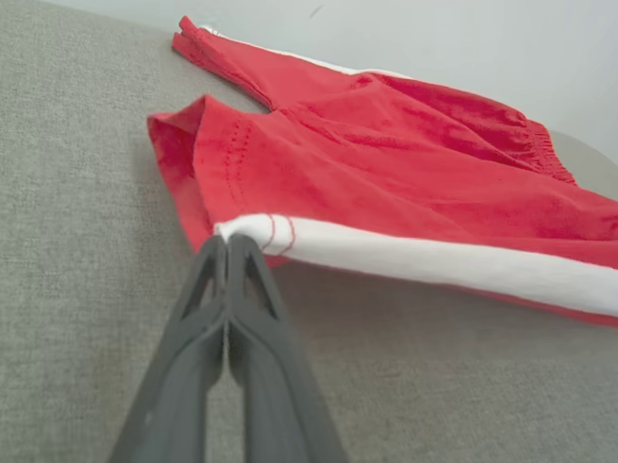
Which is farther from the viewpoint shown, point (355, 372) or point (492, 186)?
point (492, 186)

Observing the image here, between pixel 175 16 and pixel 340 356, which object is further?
pixel 175 16

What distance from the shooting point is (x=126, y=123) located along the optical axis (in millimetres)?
209

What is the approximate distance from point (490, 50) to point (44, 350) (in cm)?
69.5

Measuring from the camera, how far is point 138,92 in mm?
231

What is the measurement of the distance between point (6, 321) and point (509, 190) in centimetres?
27.3

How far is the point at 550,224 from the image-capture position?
0.29 meters

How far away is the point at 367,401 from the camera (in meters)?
0.18

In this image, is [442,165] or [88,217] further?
[442,165]

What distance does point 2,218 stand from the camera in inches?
5.75

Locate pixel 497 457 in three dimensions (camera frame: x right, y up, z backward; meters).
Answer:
(0.072, -0.088, -0.199)

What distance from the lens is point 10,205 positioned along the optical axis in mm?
150

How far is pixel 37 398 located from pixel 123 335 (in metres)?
0.03

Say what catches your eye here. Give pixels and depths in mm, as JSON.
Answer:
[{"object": "garment", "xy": [420, 178], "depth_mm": 283}]

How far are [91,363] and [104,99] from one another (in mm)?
140

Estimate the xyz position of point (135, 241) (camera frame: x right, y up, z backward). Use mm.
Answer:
(-66, -4, -168)

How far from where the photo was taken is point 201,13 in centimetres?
47.5

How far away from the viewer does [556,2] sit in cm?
64.5
